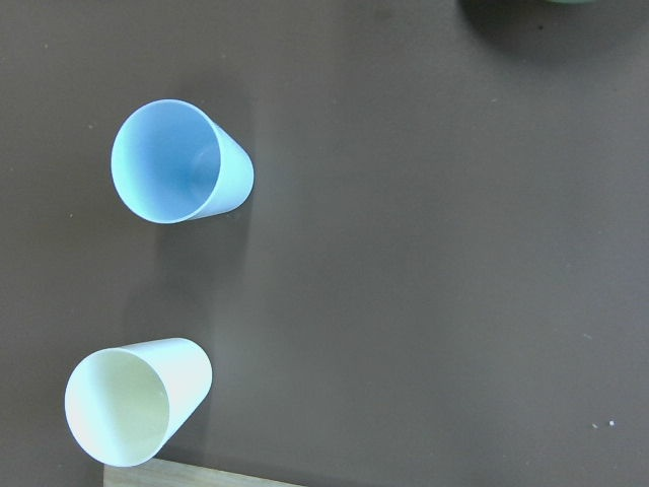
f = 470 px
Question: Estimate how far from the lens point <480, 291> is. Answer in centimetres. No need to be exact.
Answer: 33 cm.

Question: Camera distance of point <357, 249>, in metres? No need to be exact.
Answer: 0.35 m.

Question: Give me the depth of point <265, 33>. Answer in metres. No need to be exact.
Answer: 0.36 m.

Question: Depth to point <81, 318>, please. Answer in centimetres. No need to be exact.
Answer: 40 cm.

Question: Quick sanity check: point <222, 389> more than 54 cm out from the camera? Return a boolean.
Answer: False

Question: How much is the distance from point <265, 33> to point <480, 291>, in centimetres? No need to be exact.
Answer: 25 cm.

